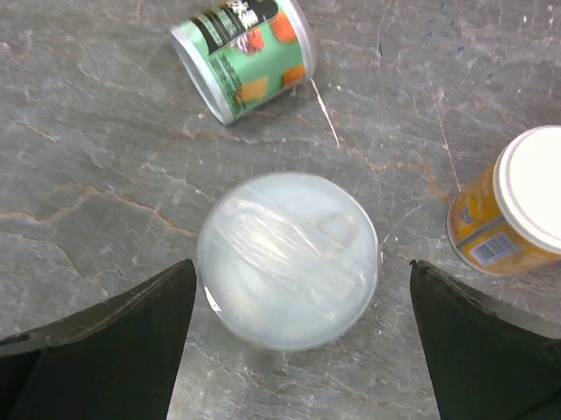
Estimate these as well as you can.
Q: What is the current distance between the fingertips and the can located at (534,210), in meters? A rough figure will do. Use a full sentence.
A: The distance from the fingertips to the can located at (534,210) is 0.12m.
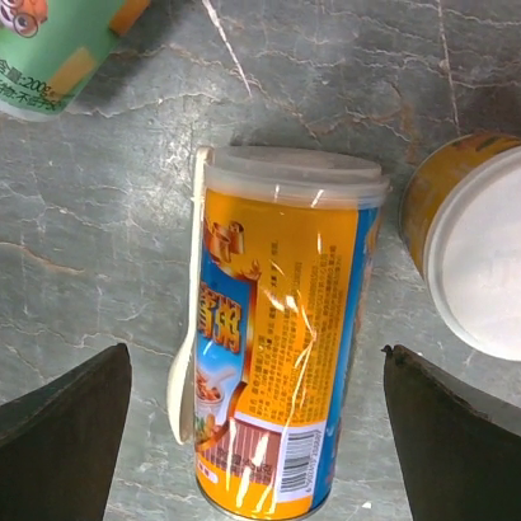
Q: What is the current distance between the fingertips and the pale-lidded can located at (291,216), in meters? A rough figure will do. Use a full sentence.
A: The distance from the fingertips to the pale-lidded can located at (291,216) is 0.05m.
